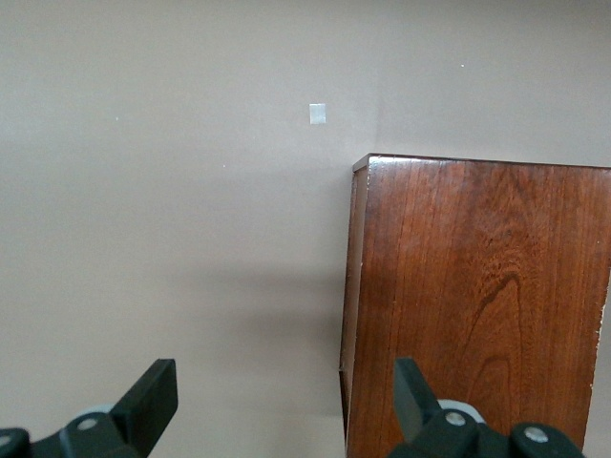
**Horizontal alignment with the box @ column 477, row 304 requires moving which way, left or right?**
right

**Determine if the end effector, advanced 10cm along its pointing direction, would still be short of the box @ column 477, row 304. Yes or no?**
Yes

